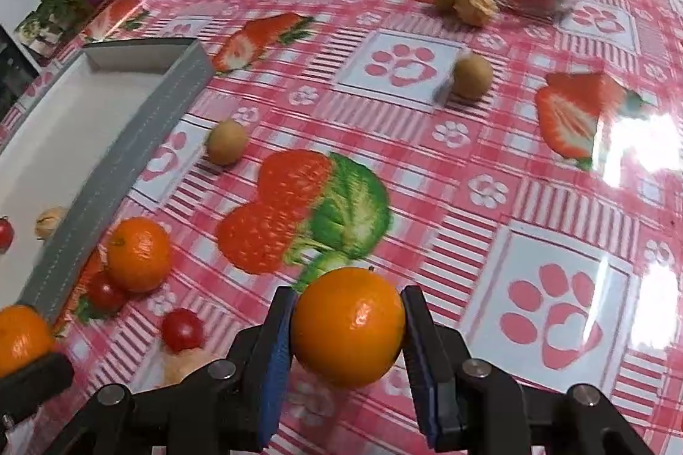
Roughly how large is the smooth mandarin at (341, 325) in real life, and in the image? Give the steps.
Actual span: about 3.1 cm
Edge pixels: (293, 316), (403, 337)
Span in pixels = sqrt((403 - 293)^2 + (337 - 316)^2) = 112 px
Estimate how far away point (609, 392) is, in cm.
11.3
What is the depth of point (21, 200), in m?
0.256
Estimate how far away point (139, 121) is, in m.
0.217
